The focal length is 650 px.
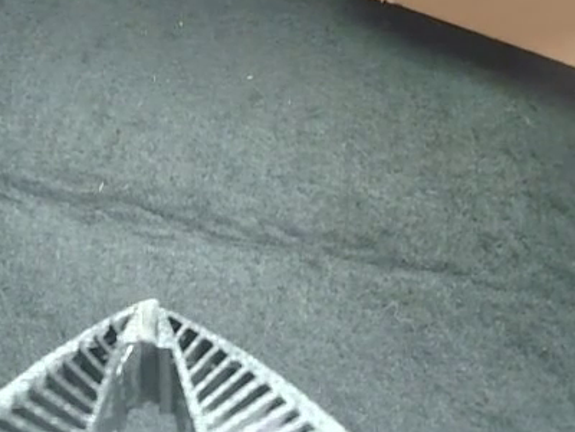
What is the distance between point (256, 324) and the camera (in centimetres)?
24.7

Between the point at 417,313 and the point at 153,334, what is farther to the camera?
the point at 417,313

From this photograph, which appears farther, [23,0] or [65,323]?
[23,0]

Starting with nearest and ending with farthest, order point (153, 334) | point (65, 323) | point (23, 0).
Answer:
1. point (153, 334)
2. point (65, 323)
3. point (23, 0)

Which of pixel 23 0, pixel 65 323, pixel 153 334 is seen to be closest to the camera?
pixel 153 334

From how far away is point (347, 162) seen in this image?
0.991 feet

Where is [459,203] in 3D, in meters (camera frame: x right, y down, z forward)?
(0.077, -0.005, 0.302)

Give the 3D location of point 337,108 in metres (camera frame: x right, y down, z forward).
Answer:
(0.024, -0.052, 0.320)

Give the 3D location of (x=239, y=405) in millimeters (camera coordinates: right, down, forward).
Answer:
(-8, 30, 102)

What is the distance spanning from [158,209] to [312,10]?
0.16 meters

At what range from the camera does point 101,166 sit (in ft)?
0.91

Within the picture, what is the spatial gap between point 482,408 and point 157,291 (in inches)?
4.99

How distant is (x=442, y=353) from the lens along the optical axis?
0.26 meters

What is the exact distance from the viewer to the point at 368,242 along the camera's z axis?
0.924ft

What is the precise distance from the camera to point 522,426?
24.4 centimetres

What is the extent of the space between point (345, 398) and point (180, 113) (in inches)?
5.84

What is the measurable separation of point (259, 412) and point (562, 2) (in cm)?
31.8

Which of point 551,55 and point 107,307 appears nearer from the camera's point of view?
point 107,307

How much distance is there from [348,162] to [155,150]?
88mm

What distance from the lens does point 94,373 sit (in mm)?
109

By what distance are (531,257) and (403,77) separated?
11.1 centimetres

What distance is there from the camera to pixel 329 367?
0.801 feet

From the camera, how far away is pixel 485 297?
275 mm
